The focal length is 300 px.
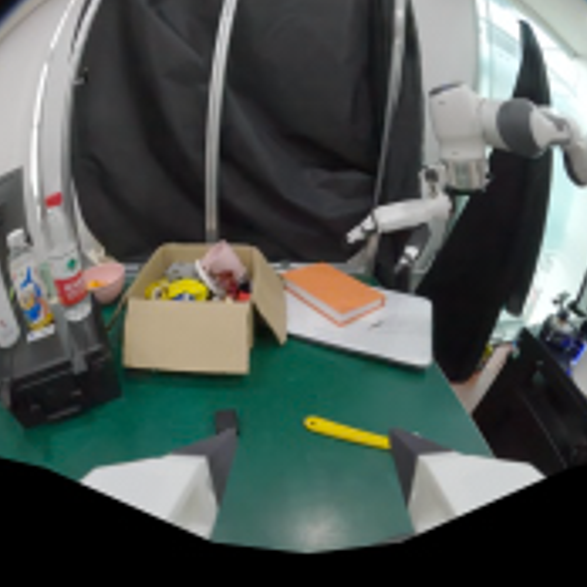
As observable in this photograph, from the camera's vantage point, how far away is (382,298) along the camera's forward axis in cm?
70.9

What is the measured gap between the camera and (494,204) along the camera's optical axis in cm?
95.5

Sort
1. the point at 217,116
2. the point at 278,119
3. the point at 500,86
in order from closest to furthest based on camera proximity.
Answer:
the point at 217,116, the point at 278,119, the point at 500,86

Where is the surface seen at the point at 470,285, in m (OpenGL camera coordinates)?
(0.770, 0.034, -1.123)

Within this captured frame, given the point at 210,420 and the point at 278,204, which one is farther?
the point at 278,204

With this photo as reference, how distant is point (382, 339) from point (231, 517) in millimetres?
462

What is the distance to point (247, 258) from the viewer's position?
2.432 ft

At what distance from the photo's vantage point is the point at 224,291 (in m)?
0.650

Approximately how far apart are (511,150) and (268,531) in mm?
648

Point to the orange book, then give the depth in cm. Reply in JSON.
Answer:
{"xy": [335, 291], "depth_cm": 72.7}

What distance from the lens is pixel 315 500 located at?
329 millimetres

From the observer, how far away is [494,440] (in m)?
0.749

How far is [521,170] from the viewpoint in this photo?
833 millimetres

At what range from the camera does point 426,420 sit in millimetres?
448

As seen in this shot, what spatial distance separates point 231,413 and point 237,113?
2.276 ft

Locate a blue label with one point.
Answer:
[28,285]

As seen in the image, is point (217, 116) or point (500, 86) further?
point (500, 86)

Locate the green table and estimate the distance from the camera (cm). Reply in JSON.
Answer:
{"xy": [318, 484], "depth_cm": 35.2}

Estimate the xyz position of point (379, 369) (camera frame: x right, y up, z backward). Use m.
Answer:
(0.170, -0.153, -0.558)

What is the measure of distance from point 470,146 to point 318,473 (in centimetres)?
55.5

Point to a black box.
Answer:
[52,372]

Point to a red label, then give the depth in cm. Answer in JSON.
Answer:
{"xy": [72, 288], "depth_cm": 38.6}
